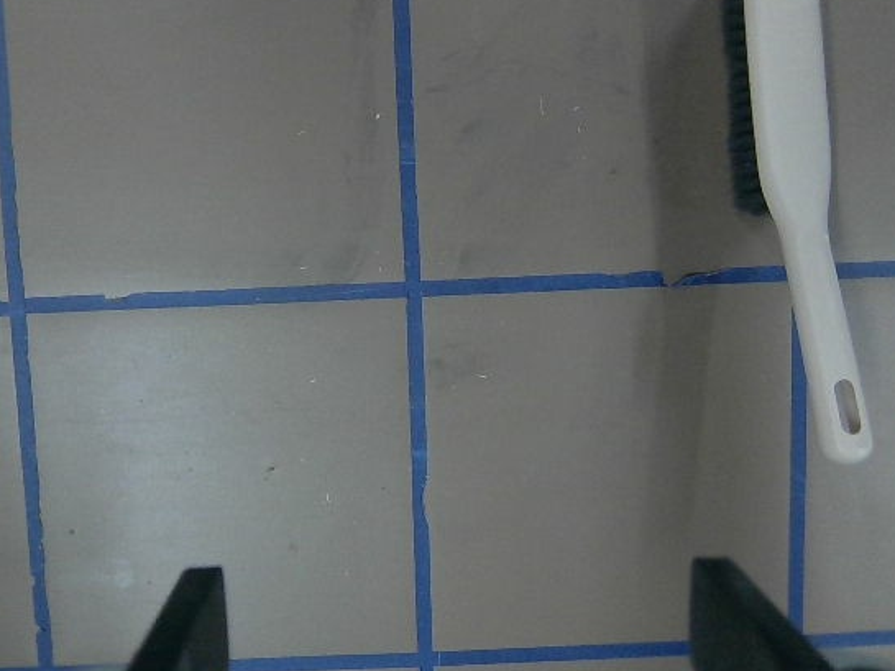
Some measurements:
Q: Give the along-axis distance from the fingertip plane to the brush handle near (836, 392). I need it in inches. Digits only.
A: 9.4
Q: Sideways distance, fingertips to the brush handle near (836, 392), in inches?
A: 8.5 right
